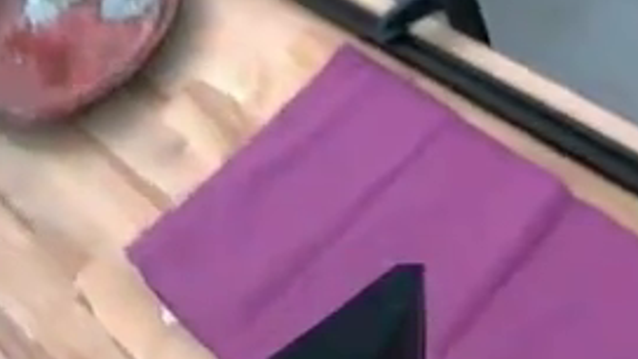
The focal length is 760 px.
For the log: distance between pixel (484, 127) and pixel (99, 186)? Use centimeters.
29.7 cm
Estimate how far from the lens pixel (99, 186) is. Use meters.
0.625 m
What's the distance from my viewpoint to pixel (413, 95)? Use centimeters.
55.8 cm
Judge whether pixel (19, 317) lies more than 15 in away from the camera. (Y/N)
Y
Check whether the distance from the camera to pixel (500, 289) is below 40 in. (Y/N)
Y
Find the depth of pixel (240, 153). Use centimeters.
58.9 cm
